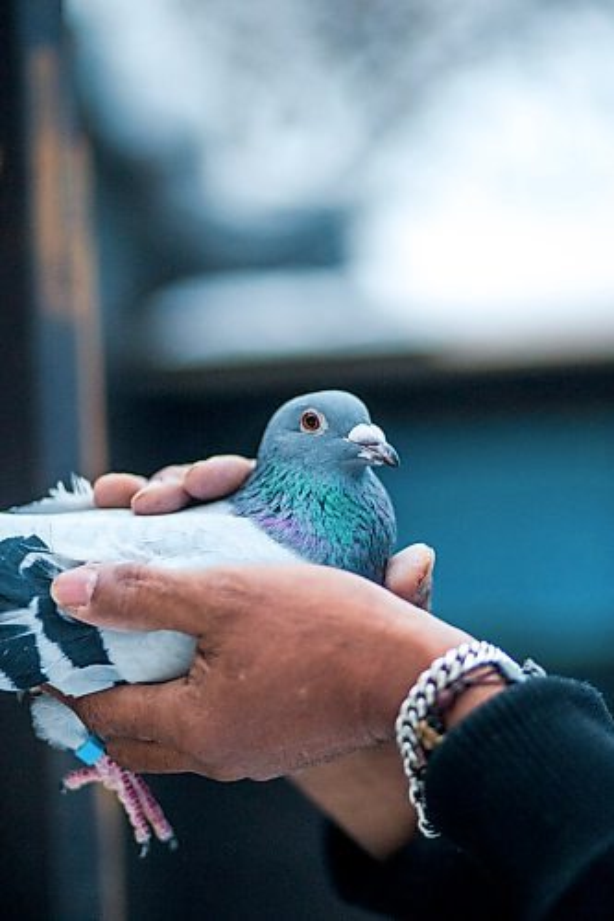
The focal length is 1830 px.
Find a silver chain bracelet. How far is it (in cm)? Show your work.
Pixel: (439, 702)
Opposite edges: (410, 800), (487, 643)
Size in pixels = √((487 − 410)² + (800 − 643)²) = 175 px
Real size ≈ 6.3 cm
Distance from the camera = focal length × real size ÷ size in pixels = 1830 × 6.3 ÷ 175 = 65.9 cm
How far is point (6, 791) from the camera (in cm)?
94.0
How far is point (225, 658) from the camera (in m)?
0.68
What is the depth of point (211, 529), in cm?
72.5
